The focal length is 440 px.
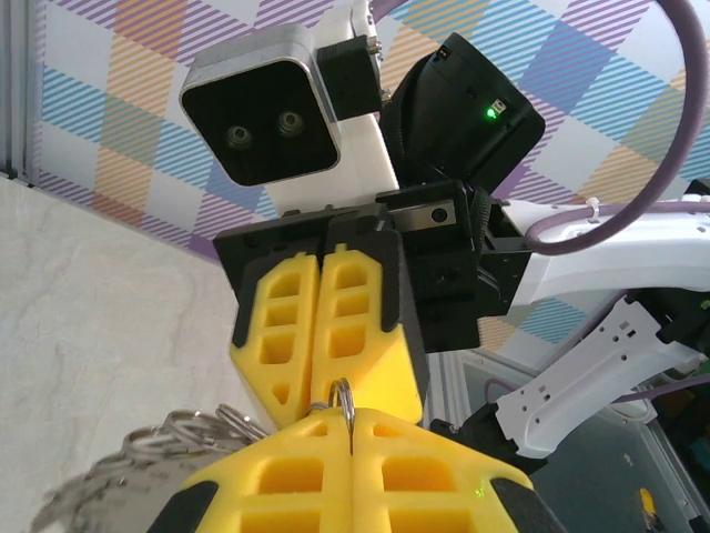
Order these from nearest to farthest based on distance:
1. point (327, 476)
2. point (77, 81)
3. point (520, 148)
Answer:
point (327, 476) < point (520, 148) < point (77, 81)

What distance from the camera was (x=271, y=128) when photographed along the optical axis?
14.2 cm

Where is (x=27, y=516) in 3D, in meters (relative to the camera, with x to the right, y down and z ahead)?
(-0.274, 0.212, 0.368)

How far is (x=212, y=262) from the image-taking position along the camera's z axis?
2.321 ft

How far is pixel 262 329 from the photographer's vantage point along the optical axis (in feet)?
0.427

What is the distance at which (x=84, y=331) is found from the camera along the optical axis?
518 millimetres

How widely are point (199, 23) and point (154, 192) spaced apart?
279 millimetres

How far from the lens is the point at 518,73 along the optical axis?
58.3 cm

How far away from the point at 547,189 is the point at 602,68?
6.96 inches

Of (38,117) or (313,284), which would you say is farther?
(38,117)

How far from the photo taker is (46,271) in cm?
55.8

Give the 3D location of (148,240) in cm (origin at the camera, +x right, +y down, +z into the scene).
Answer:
(-31.6, -4.3, 68.2)

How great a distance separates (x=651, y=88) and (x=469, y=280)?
595 millimetres

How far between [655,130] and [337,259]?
669 millimetres

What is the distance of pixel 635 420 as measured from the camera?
883 millimetres

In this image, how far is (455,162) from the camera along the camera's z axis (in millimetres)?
219

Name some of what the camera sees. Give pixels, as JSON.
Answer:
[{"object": "small silvery split ring", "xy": [346, 398]}]

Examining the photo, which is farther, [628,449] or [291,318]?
[628,449]
